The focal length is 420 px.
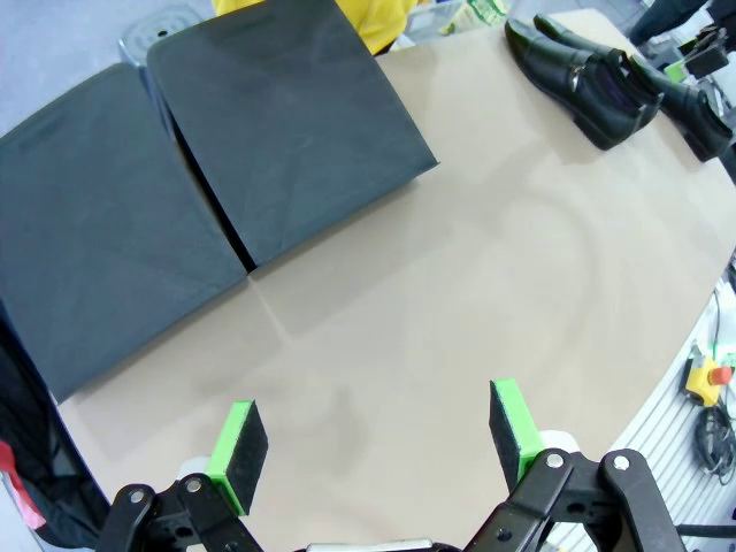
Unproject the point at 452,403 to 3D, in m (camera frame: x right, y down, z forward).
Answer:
(0.084, 0.124, 0.415)

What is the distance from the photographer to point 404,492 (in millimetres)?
380

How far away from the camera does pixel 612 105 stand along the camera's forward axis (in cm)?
51.0

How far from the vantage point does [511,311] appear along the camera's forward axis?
1.500 ft

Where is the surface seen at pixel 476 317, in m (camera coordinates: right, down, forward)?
(0.115, 0.039, 0.446)

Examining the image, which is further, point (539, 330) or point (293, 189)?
point (539, 330)

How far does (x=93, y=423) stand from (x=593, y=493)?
42.3 cm

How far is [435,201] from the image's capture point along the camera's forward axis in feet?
1.558

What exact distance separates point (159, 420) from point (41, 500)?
0.570 meters

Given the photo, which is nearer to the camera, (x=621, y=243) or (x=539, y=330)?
(x=539, y=330)

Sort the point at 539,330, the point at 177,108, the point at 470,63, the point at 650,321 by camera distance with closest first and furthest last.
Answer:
the point at 177,108, the point at 539,330, the point at 650,321, the point at 470,63

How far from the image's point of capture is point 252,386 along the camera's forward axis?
0.380 metres

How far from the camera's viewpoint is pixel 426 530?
1.223 feet

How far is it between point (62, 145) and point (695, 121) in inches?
38.86

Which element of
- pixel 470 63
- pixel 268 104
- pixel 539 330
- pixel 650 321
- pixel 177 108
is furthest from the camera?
pixel 470 63

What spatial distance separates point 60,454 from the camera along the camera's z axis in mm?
653

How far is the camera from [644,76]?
524 millimetres

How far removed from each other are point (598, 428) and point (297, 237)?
416 millimetres

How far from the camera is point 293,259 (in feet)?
1.387

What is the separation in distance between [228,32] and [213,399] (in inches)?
14.24

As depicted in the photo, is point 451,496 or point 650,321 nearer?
point 451,496

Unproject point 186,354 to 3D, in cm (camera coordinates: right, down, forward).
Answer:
(-17.8, 7.0, 37.5)

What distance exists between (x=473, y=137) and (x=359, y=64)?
7.57 inches
